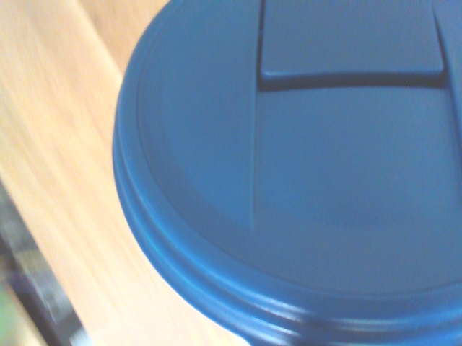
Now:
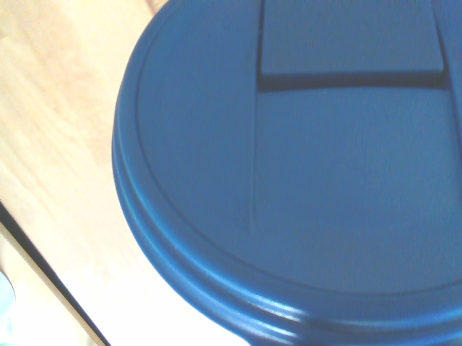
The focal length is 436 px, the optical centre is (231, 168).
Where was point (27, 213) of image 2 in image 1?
[70, 291]
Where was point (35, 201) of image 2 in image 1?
[79, 277]
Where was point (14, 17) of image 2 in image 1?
[83, 104]
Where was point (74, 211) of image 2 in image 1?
[116, 287]
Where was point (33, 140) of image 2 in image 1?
[85, 213]
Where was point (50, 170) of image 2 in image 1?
[97, 243]
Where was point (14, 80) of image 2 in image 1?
[76, 158]
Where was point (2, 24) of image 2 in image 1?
[72, 111]
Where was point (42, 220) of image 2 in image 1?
[83, 298]
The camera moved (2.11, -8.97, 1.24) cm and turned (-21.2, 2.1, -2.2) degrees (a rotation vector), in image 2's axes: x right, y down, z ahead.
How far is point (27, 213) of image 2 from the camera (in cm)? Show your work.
Same point in image 1: (70, 291)
Lens distortion: small
Corrected for the turn = (70, 291) rotated by (21.2, -2.1, 2.2) degrees = (55, 121)
Disparity in y = 121 - 213 = -92 px
Pixels from centre = 121 - 168 = -47 px
Depth = (focal length * move down - pixels from centre * move ahead) / disparity = (436 * (-8.97) - (-47) * 1.24) / (-92) = (-3910.92 - (-58.28)) / (-92) = -3852.64 / (-92) = 41.9 cm
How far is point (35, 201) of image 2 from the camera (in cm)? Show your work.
Same point in image 1: (79, 277)
Lens distortion: small
Corrected for the turn = (79, 277) rotated by (21.2, -2.1, 2.2) degrees = (63, 107)
Disparity in y = 107 - 201 = -94 px
Pixels from centre = 107 - 168 = -61 px
Depth = (focal length * move down - pixels from centre * move ahead) / disparity = (436 * (-8.97) - (-61) * 1.24) / (-94) = (-3910.92 - (-75.64)) / (-94) = -3835.28 / (-94) = 40.8 cm
